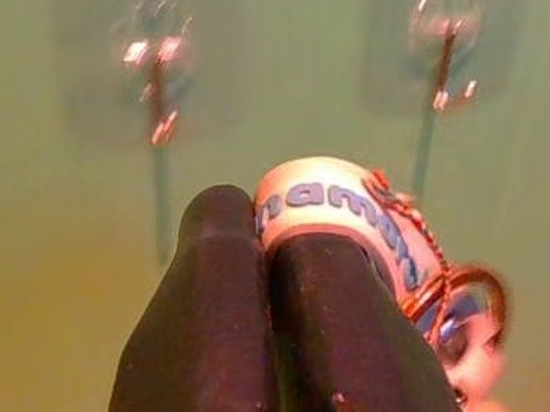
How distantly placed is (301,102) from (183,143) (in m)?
0.041

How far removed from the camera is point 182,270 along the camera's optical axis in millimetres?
72

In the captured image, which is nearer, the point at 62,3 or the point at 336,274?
the point at 336,274

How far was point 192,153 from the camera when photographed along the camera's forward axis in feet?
0.647

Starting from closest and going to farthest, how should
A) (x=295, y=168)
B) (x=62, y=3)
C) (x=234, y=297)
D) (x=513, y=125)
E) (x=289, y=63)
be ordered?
(x=234, y=297), (x=295, y=168), (x=62, y=3), (x=289, y=63), (x=513, y=125)

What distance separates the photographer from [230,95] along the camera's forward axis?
19.2cm

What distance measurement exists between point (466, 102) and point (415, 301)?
0.153 meters

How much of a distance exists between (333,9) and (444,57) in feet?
0.153

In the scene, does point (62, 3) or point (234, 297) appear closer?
point (234, 297)

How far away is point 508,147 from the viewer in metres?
0.244

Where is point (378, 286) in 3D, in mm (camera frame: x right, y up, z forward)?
(12, -9, 74)

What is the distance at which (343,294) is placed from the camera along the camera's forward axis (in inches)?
2.71

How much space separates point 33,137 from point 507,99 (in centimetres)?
16.8

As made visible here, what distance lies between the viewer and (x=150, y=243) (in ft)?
0.682

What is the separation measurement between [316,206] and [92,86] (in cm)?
11.4

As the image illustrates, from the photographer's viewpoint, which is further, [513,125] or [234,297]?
[513,125]

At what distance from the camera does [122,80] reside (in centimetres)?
17.7

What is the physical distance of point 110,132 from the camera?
0.184m

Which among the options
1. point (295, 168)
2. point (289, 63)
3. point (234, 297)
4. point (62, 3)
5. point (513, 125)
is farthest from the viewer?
point (513, 125)

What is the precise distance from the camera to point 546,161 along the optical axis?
0.255 metres

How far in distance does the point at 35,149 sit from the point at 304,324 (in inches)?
5.47

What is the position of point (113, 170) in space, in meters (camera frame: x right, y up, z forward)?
(-0.052, 0.011, 0.191)

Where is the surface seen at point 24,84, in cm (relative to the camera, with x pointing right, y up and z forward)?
(-7.3, 3.5, 16.8)
